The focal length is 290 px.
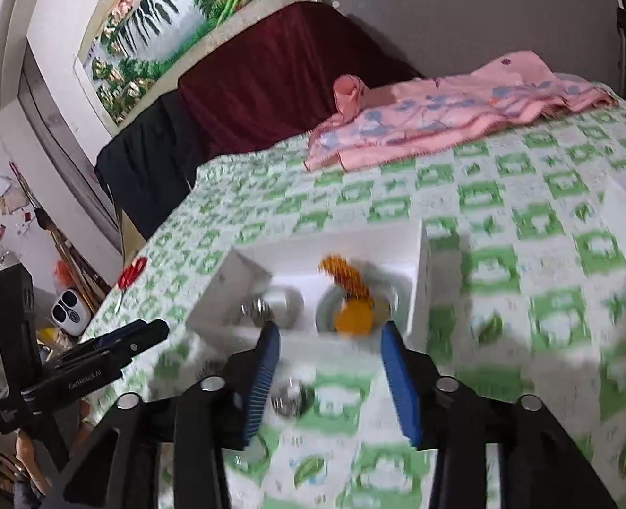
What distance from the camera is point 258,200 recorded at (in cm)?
44.4

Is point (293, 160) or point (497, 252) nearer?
point (497, 252)

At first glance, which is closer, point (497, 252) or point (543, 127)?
point (497, 252)

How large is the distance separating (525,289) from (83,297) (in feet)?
9.466

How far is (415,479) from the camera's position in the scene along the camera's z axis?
0.109m

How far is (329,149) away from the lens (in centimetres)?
43.2

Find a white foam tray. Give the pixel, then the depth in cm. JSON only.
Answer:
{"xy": [419, 270], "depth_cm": 16.1}

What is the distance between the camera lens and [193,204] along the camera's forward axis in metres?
0.610

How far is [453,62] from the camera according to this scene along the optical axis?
520 mm

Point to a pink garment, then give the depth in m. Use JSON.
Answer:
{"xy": [450, 113], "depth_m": 0.335}

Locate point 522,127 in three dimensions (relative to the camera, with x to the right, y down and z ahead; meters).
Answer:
(0.268, -0.167, 0.278)

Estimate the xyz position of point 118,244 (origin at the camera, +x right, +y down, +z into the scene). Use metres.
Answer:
(-1.830, -0.103, 2.293)

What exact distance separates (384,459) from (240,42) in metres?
0.692

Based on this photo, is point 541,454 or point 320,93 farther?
point 320,93

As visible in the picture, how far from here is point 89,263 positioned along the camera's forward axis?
81.11 inches

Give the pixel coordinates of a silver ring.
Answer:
(256, 309)

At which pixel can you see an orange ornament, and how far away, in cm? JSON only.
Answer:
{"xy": [348, 289], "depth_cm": 20.5}

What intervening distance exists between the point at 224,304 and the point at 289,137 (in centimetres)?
46.1

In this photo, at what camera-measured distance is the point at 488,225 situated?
0.674 ft

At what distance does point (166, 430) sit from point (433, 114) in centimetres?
44.6

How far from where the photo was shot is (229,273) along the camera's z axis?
0.271 meters
